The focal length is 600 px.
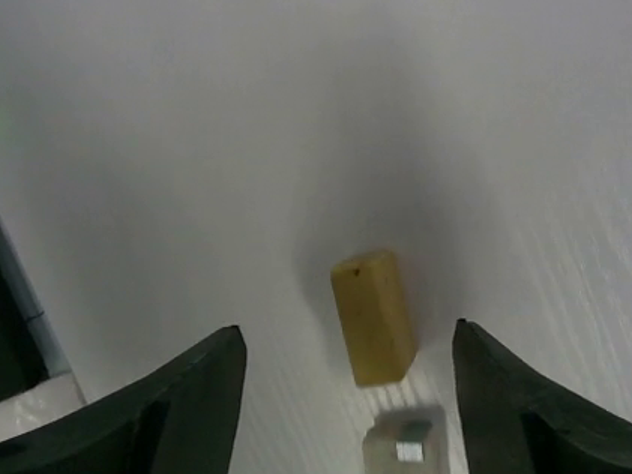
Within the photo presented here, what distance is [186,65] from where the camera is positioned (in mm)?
179

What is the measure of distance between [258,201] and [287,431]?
2.85 inches

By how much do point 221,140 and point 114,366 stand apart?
0.289ft

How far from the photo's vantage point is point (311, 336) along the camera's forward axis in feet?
0.583

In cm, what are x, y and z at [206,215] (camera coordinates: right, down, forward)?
(-3.3, -0.6, 18.4)

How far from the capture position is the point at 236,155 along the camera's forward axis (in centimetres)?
17.7

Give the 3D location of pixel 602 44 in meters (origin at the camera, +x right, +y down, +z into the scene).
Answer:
(0.069, -0.046, 0.138)

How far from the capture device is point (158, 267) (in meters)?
0.194

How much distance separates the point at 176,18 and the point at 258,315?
9.0 centimetres

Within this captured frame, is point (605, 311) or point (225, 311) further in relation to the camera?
point (225, 311)

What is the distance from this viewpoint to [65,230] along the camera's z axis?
205 millimetres

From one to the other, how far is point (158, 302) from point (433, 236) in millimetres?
93

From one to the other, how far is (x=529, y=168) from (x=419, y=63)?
39mm

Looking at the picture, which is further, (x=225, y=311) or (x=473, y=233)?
(x=225, y=311)

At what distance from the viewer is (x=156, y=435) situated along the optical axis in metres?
0.089

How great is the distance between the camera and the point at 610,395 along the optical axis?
14.9 cm

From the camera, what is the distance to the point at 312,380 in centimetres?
18.0

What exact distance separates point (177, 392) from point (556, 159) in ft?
0.345

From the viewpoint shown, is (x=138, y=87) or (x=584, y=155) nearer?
(x=584, y=155)

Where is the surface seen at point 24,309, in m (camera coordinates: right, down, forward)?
(-0.103, 0.026, 0.218)

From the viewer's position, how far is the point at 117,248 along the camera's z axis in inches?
7.81
